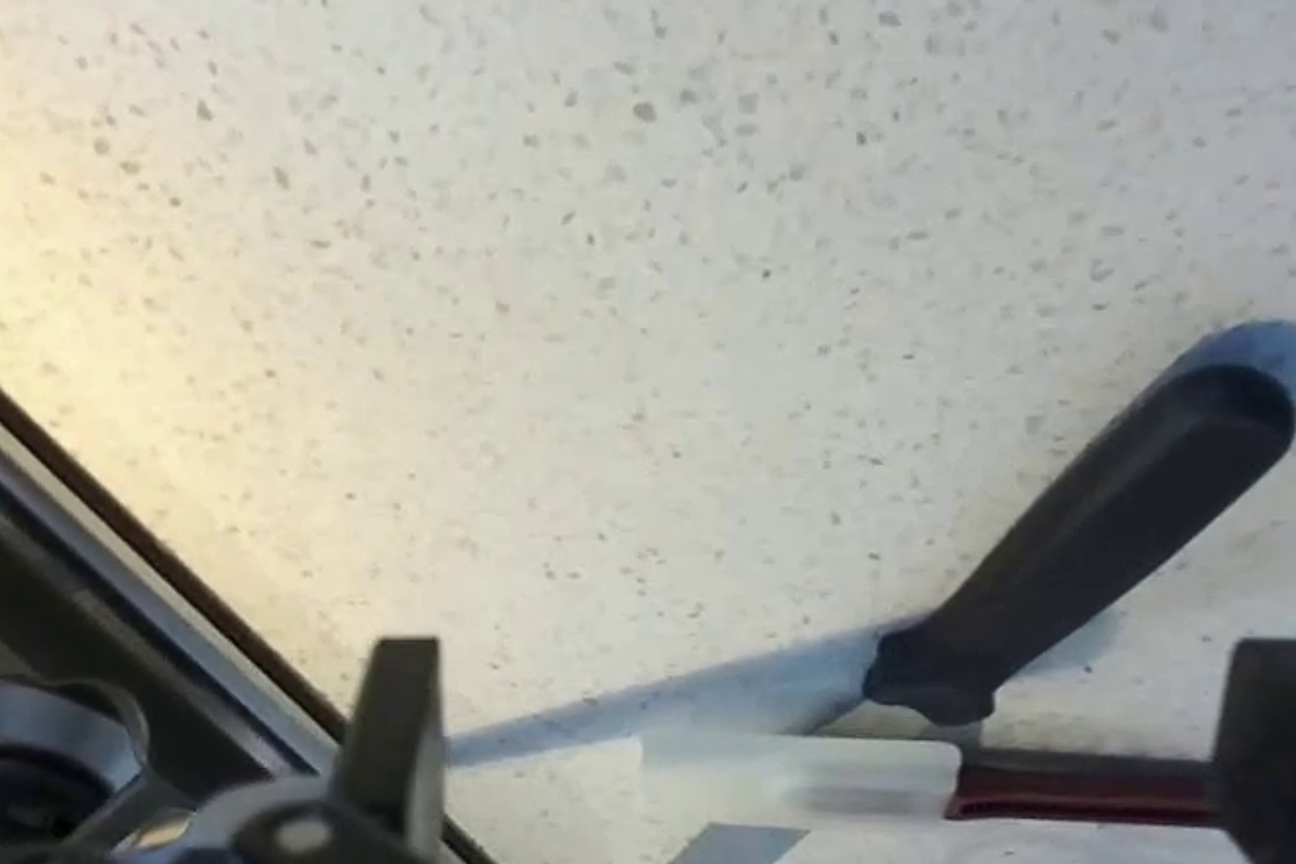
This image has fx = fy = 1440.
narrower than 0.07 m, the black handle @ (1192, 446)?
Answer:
Yes.
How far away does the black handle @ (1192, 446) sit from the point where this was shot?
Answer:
0.296 m.
